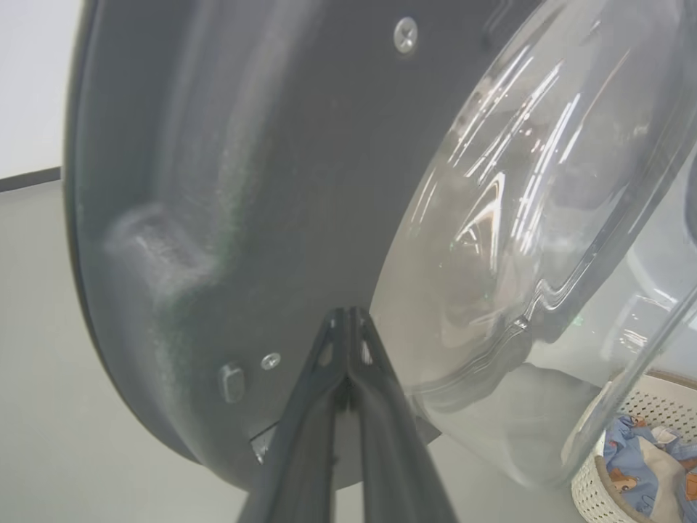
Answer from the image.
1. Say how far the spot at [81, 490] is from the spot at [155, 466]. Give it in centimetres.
10.5
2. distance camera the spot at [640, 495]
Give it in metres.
0.459
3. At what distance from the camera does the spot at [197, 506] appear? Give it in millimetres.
530
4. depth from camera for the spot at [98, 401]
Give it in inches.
25.0
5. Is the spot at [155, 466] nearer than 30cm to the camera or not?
No
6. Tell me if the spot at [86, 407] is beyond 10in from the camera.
Yes
